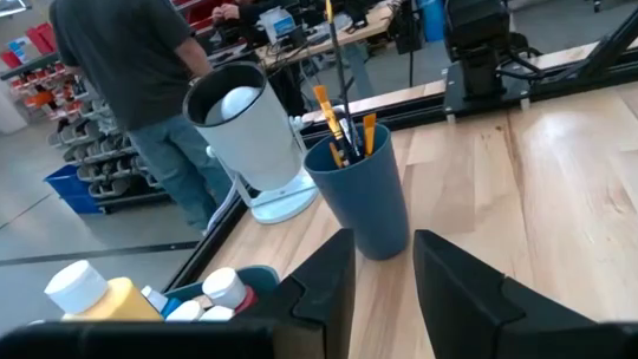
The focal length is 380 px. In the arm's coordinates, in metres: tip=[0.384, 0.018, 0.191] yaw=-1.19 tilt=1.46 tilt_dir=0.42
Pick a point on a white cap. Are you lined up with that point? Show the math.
White cap: pixel (95, 294)
Where the gripper would land if lowered straight down: below the picture
Gap right in the picture ≈ -0.199 m
Gap up in the picture ≈ 0.095 m
Picture right, in the arm's axes = (cos(yaw), sin(yaw)) = (cos(-1.19), sin(-1.19)) = (0.372, -0.928)
Picture up, in the arm's axes = (-sin(yaw), cos(yaw)) = (0.928, 0.372)
Move = gap right × picture right + gap up × picture up = -0.199 × (0.372, -0.928) + 0.095 × (0.928, 0.372) = (0.014, 0.220) m
New position = tip + move = (0.384, 0.018) + (0.014, 0.220) = (0.398, 0.238) m
Distance to move = √(0.014² + 0.220²) = 0.220 m
Lined up (within 0.02 m)? 0.220 ≥ 0.02, so no
